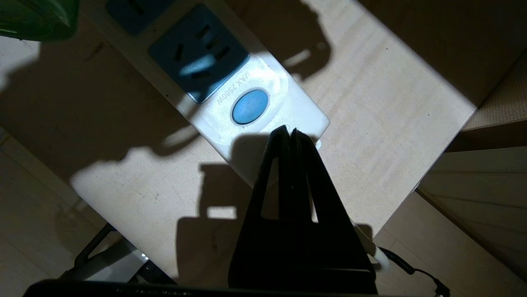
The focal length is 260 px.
Please, the length of the round blue button, in cm? A rough figure will do. Leave out the unit. -> 2
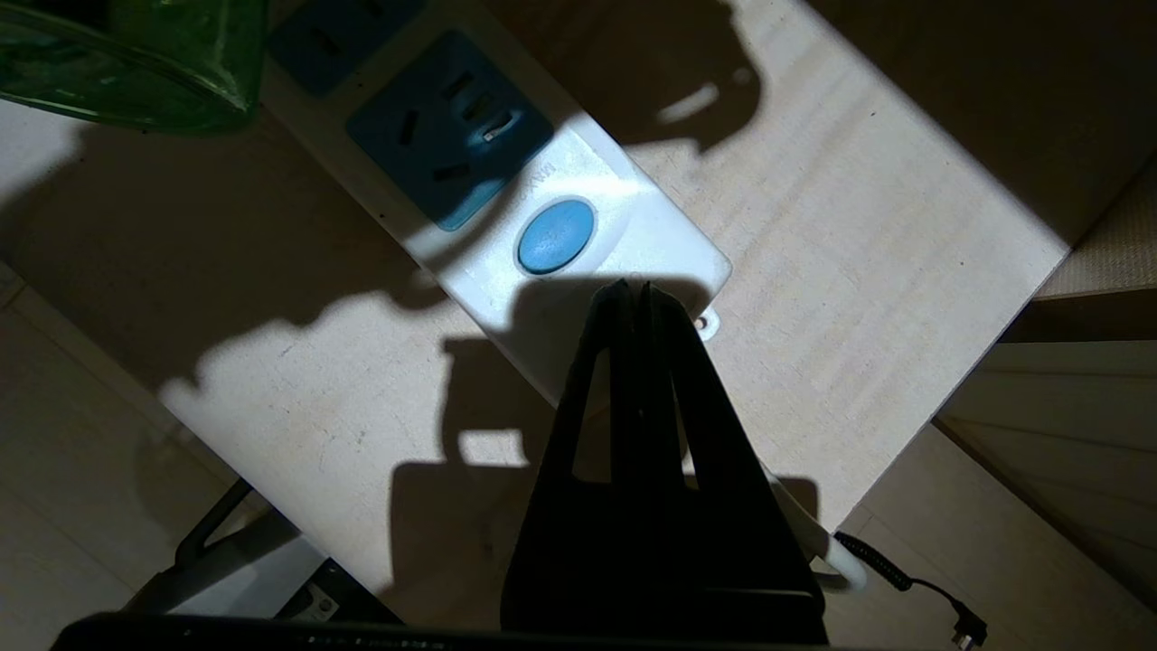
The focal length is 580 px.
Please, the length of the round blue switch, in cm? A rough figure will do. Leave out the unit. -> 2
